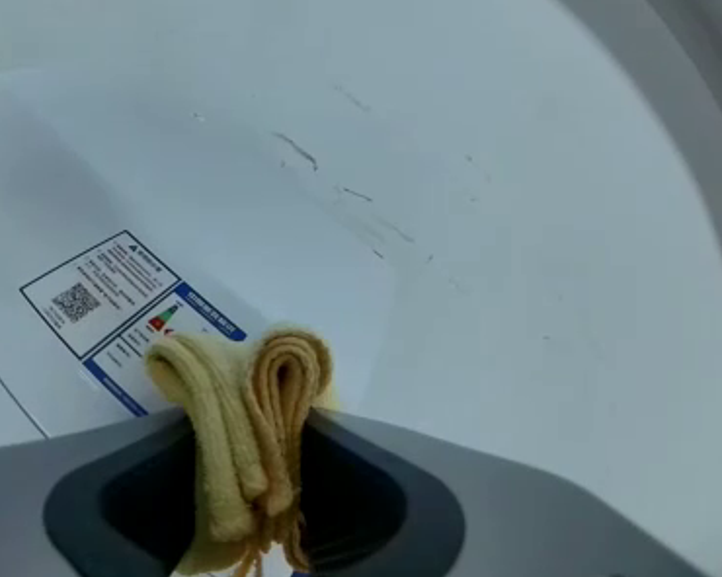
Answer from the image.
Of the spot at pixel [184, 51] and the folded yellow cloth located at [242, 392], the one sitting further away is the spot at pixel [184, 51].
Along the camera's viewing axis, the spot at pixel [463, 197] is 0.379 m out.
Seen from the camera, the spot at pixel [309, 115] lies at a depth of 0.351 m.
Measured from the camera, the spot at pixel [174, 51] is 0.308 m away.
